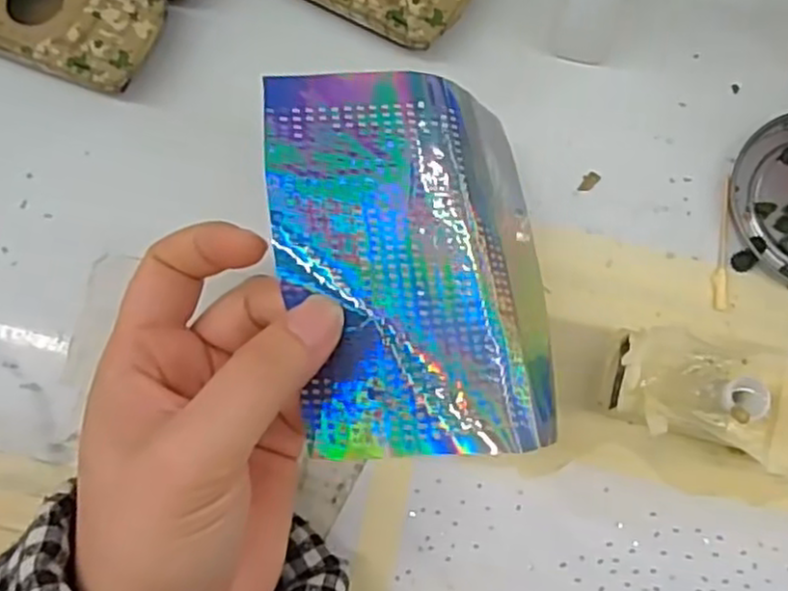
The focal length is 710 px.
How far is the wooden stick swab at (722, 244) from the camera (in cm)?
29.6
